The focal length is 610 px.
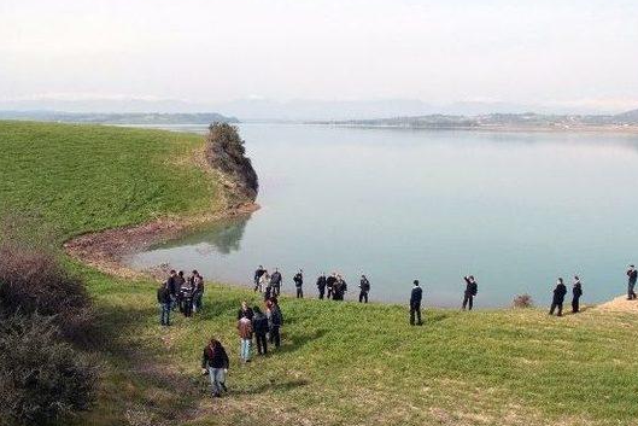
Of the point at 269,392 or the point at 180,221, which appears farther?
the point at 180,221

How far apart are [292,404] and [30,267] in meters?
9.70

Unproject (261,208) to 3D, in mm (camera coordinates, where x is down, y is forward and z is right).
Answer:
(-447, 58129, -5467)

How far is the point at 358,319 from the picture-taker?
21.5 meters

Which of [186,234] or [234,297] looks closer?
[234,297]

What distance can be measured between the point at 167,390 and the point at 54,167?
149ft

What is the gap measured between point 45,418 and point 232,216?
40579 millimetres

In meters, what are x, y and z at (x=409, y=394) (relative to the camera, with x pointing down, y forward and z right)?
(4.90, 16.38, 2.45)

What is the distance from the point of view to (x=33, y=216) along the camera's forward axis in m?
26.0

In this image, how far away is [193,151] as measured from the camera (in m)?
66.8

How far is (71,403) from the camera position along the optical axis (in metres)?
12.3

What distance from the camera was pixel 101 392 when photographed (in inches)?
559

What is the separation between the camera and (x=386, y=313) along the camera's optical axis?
72.5ft

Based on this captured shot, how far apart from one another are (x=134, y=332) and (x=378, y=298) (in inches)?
504

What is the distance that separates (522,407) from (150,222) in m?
35.9

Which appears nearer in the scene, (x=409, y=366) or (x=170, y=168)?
(x=409, y=366)

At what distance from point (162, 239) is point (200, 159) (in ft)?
71.0

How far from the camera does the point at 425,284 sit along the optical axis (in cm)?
3258

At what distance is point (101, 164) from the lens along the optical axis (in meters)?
59.3

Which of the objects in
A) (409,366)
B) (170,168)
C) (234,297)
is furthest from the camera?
(170,168)

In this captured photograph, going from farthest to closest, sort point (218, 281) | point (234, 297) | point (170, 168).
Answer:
point (170, 168), point (218, 281), point (234, 297)

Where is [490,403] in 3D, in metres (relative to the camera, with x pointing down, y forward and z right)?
(4.96, 15.65, 4.46)

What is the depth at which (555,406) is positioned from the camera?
15.3m
